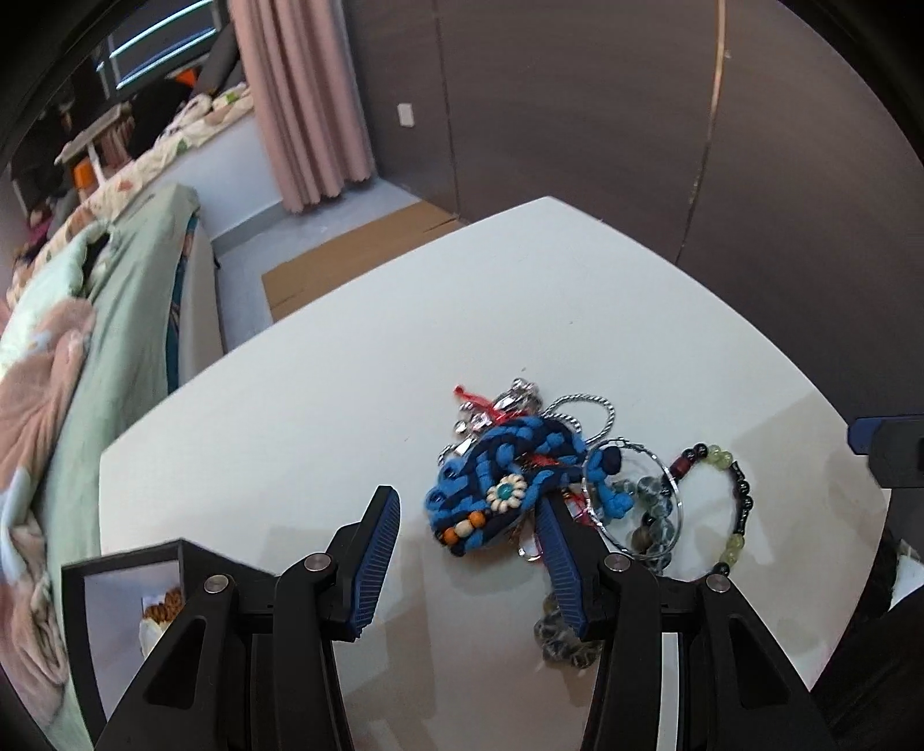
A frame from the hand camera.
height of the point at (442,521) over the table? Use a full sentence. Measured up from the table, the point at (442,521) is at 16 millimeters.
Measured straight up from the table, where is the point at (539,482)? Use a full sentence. Measured up from the table, the point at (539,482) is at 28 millimeters.
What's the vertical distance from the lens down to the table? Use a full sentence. The camera is 139 millimeters above the table.
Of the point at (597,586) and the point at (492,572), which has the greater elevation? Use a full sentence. Of the point at (597,586) and the point at (492,572), the point at (597,586) is higher.
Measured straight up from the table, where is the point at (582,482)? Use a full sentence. Measured up from the table, the point at (582,482) is at 16 millimeters.
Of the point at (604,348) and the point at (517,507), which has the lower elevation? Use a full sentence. The one that's lower is the point at (604,348).
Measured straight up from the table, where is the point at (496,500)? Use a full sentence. Measured up from the table, the point at (496,500) is at 26 millimeters.
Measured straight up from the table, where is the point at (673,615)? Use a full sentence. Relative to the table, the height of the point at (673,615) is 56 millimeters.
